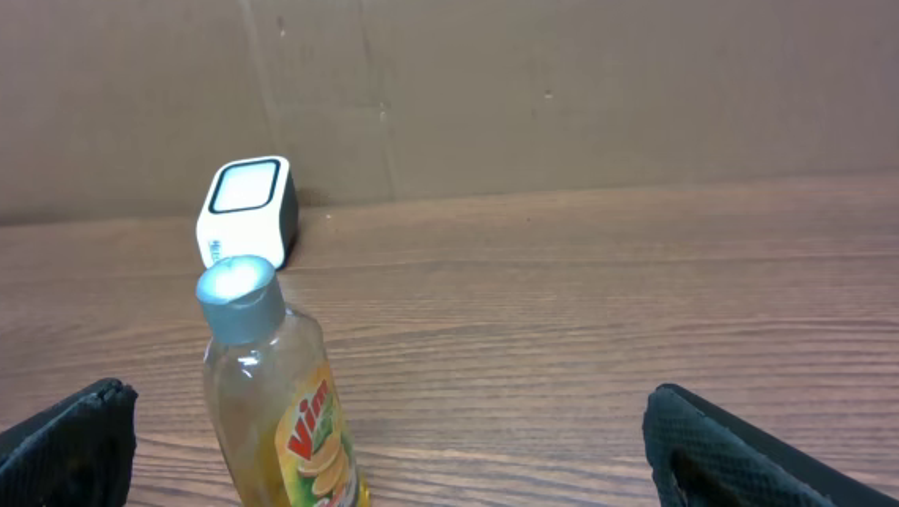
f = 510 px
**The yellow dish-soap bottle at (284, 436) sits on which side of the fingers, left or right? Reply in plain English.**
The answer is left.

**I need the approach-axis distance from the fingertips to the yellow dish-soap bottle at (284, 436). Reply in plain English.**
Looks like 8.7 cm.

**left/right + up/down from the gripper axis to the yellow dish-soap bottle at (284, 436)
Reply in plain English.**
Shift 5.0 cm to the left and 10.2 cm down.

